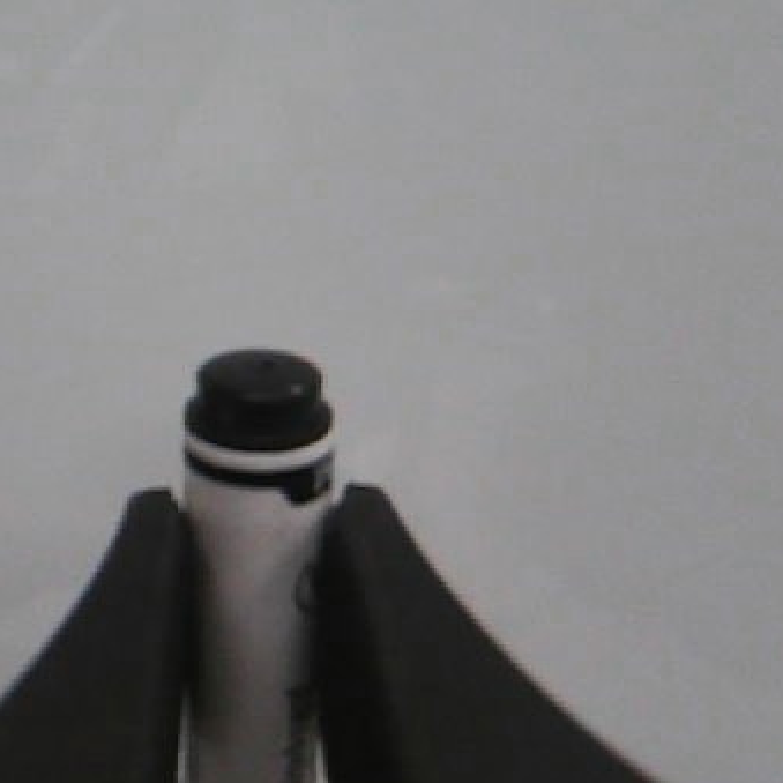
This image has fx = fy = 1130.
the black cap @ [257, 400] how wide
about 1.3 cm

